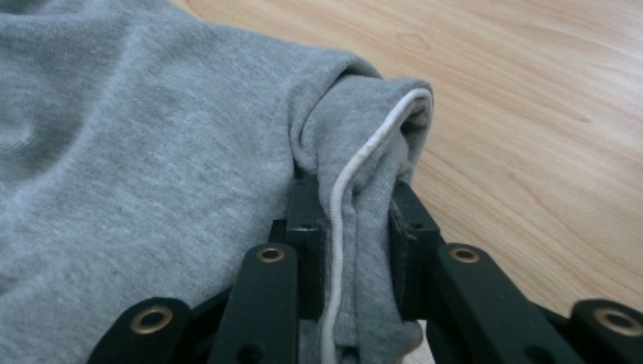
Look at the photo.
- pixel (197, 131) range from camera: 10.2 centimeters
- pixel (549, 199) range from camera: 14.7 centimeters
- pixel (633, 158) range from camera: 16.1 centimeters
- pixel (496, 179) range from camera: 15.1 centimeters
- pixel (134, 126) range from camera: 10.3 centimeters
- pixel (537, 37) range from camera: 20.2 centimeters
